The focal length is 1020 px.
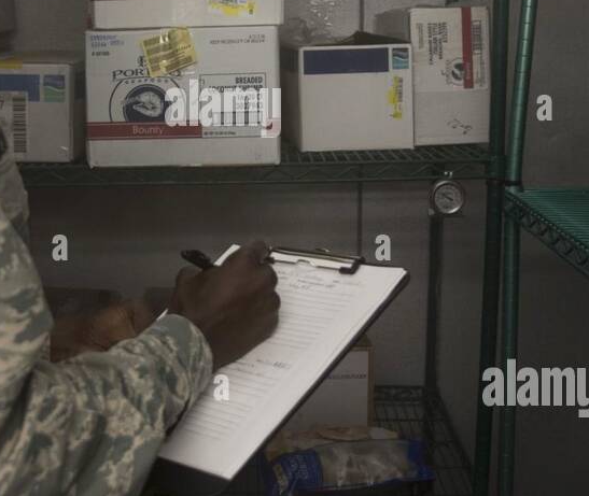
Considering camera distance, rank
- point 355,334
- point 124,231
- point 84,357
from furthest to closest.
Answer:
1. point 124,231
2. point 355,334
3. point 84,357

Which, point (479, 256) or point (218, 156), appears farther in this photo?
point (479, 256)

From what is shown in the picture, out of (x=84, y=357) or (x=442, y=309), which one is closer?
(x=84, y=357)

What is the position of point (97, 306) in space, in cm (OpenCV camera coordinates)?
(-41, 12, 213)

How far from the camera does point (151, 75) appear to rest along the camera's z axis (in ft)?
6.06

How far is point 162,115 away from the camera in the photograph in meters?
1.86

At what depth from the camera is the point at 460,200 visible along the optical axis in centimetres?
212

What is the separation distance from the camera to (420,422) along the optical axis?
2.46 m

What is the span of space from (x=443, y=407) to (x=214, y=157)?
96cm

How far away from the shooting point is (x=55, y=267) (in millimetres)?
2482

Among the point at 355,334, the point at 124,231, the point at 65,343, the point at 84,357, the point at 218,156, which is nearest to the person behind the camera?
the point at 84,357

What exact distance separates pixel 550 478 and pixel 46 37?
1651mm

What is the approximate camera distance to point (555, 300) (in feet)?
8.50

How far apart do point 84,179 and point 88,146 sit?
0.21 feet

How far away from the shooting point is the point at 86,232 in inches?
97.4

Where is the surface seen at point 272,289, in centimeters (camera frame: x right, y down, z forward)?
(-3, 5, 126)

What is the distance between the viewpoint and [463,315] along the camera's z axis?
258 cm

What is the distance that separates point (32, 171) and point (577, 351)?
4.71 feet

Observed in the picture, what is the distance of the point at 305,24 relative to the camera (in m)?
2.34

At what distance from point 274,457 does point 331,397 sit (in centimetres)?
19

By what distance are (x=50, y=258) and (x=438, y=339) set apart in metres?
0.97

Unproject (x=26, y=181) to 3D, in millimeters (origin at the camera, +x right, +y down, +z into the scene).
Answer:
(-510, -126, 1913)

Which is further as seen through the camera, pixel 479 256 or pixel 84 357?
pixel 479 256
